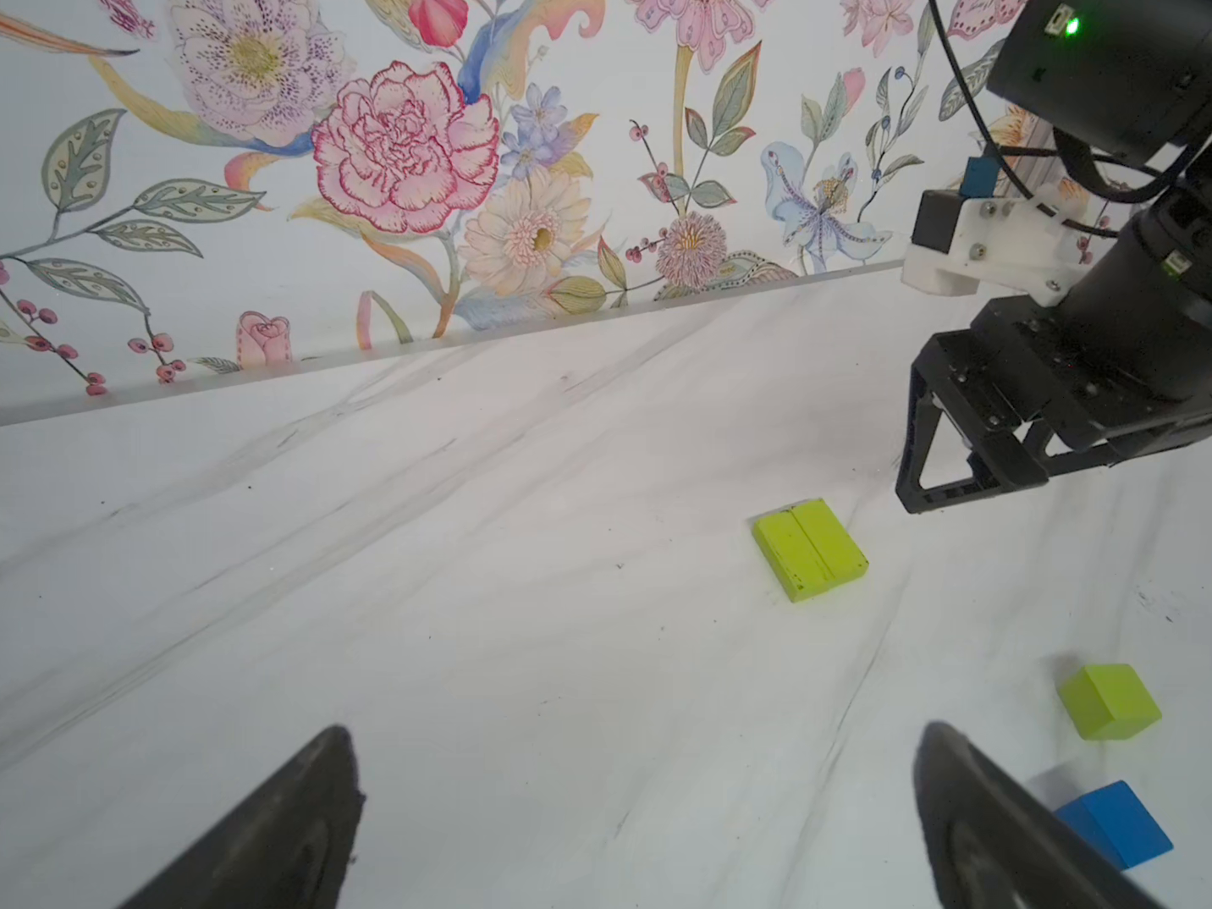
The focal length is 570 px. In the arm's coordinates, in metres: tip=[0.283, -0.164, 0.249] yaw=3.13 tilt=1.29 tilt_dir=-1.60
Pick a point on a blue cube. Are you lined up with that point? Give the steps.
Blue cube: pixel (1105, 817)
Spot straight below the gripper: below the picture
Error right in the picture: about 0.247 m
Error up in the picture: about 0.050 m
Picture right, in the arm's axes = (cos(yaw), sin(yaw)) = (cos(3.13), sin(3.13)) = (-1.000, 0.012)
Picture up, in the arm's axes = (-sin(yaw), cos(yaw)) = (-0.012, -1.000)
Move = error right * picture right + error up * picture up = 0.247 * (-1.000, 0.012) + 0.050 * (-0.012, -1.000) = (-0.248, -0.047) m
New position = tip + move = (0.283, -0.164) + (-0.248, -0.047) = (0.035, -0.211) m
Length of the move = sqrt((-0.248)^2 + (-0.047)^2) = 0.252 m
Lined up (within 0.02 m)? 0.252 >= 0.02, so no
